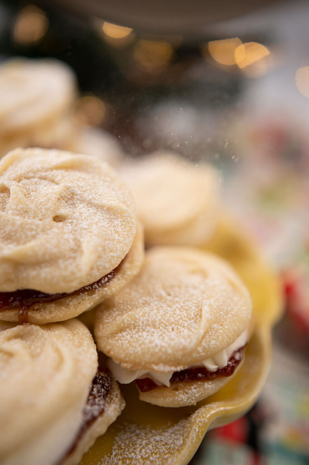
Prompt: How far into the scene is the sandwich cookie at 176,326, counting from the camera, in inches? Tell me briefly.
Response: Approximately 7.2 in.

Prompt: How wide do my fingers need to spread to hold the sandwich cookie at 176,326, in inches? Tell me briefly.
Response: About 2.1 in, judging by the image.

